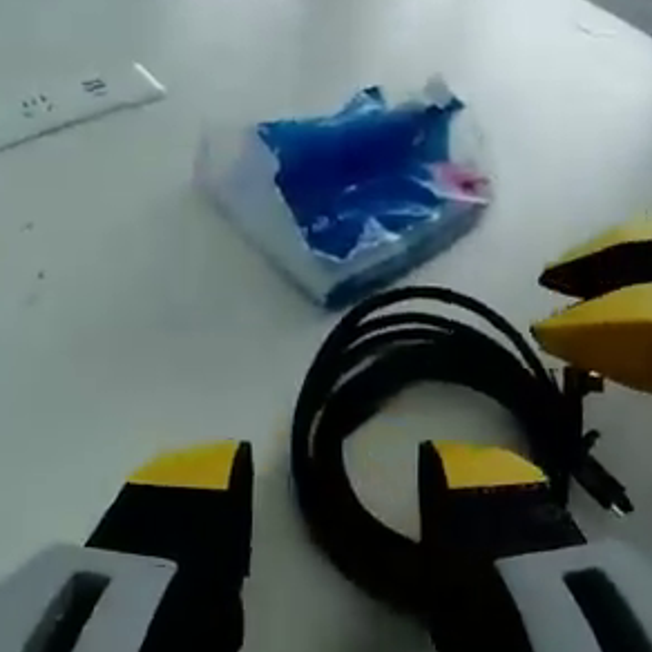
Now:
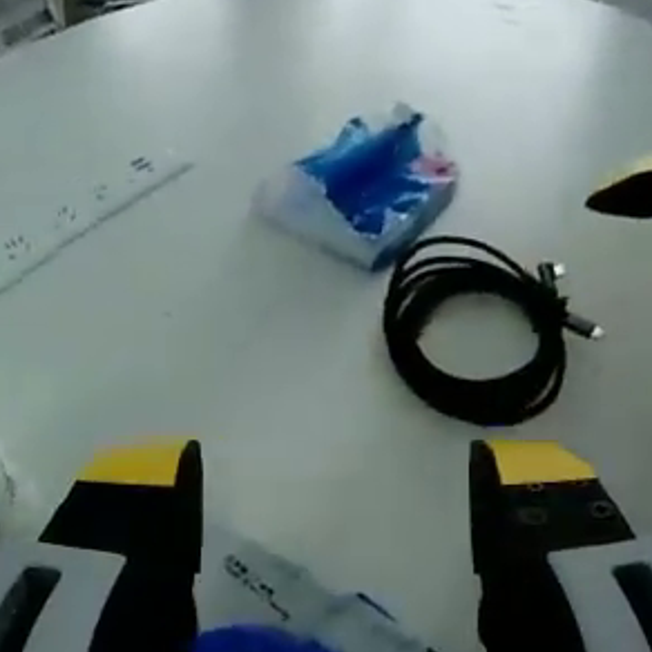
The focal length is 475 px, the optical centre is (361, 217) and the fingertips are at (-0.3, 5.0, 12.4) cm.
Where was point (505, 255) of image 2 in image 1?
[520, 336]
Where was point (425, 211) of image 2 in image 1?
[430, 236]
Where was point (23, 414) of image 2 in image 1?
out of view
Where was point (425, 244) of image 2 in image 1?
[407, 294]
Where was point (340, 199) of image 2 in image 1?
[298, 191]
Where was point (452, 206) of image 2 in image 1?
[471, 237]
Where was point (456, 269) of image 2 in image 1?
[442, 336]
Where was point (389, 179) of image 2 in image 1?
[395, 179]
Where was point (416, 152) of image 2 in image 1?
[442, 153]
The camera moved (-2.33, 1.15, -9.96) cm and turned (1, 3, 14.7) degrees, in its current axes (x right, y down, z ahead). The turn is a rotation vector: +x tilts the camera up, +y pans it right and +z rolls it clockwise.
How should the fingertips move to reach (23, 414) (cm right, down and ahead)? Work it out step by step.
In image 1: out of view, so can't triangulate
Depth ≈ 19.3 cm
Right of the camera ≈ -18.4 cm
Down from the camera ≈ 10.7 cm
From the fingertips = (right, down, depth) - fingertips = (-18.4, 10.7, 19.3) - (-0.3, 5.0, 12.4) = (-18.1, 5.7, 6.9) cm
Between the fingers? no
